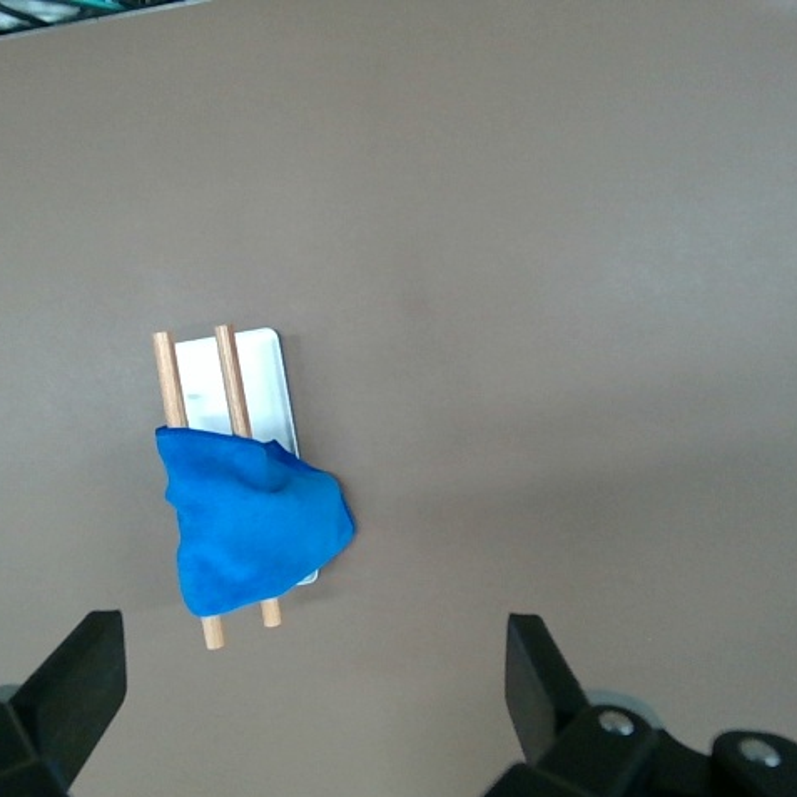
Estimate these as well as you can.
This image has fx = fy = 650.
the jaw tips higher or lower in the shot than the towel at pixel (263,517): lower
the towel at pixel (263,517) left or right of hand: left
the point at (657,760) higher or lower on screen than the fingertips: lower
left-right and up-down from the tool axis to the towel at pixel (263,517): left 6 centimetres and down 5 centimetres
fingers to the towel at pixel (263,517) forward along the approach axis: 33 centimetres
